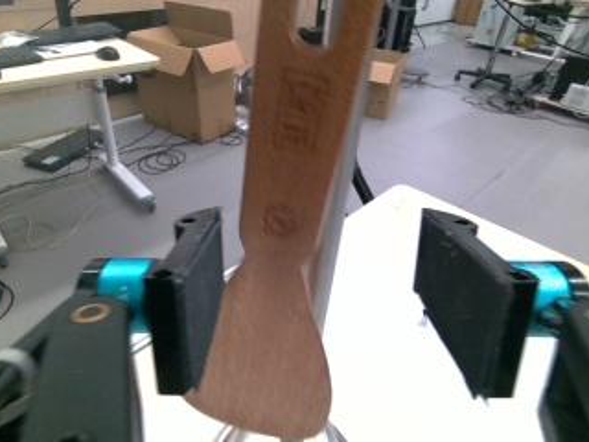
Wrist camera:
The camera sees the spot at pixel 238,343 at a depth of 0.16 m.
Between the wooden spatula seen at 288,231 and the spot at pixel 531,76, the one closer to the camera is the wooden spatula seen at 288,231.
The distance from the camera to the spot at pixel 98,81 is 1.63 m.
